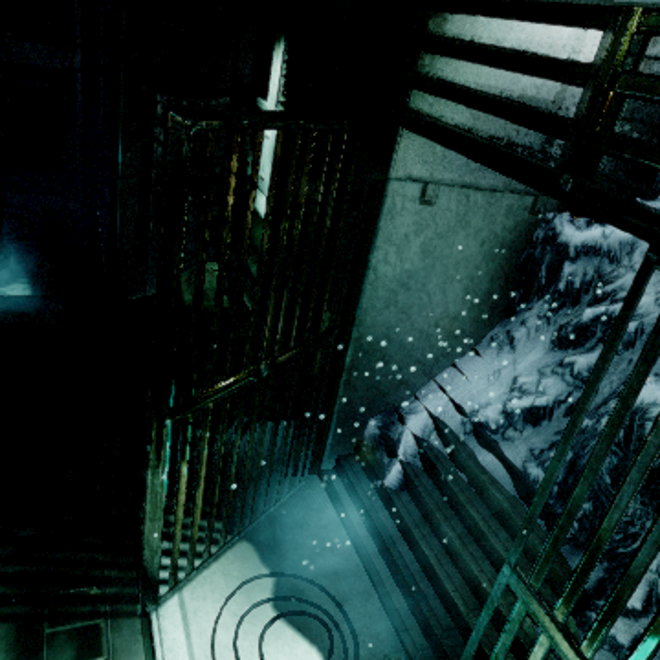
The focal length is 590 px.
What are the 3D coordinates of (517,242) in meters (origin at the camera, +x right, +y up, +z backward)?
(1.50, 0.69, -4.64)

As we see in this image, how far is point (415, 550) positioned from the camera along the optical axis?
419 centimetres

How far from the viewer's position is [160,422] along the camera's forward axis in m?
3.00

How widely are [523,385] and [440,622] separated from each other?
1754 mm

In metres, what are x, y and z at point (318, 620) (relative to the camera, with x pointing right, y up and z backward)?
(-0.07, -1.90, -3.80)

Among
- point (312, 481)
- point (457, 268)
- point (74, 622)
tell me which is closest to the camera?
point (74, 622)

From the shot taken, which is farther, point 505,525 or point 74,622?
point 505,525

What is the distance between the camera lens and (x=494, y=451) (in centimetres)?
430

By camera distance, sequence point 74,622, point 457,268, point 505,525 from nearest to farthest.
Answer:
1. point 74,622
2. point 505,525
3. point 457,268

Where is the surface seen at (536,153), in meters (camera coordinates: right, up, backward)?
(1.52, 1.30, -4.29)

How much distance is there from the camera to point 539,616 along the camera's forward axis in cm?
234

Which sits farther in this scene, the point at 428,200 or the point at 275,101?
the point at 275,101

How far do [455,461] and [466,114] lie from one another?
2.52 m

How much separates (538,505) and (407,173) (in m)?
2.45

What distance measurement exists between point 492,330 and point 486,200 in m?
1.19

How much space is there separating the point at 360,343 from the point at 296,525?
150 cm

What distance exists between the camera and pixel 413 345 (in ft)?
15.7

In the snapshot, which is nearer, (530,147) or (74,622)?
(74,622)

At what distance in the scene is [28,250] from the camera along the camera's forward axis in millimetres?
8456

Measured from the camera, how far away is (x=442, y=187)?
164 inches

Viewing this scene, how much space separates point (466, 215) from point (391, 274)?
70 cm

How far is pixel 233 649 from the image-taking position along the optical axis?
3539mm

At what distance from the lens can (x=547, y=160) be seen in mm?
4357
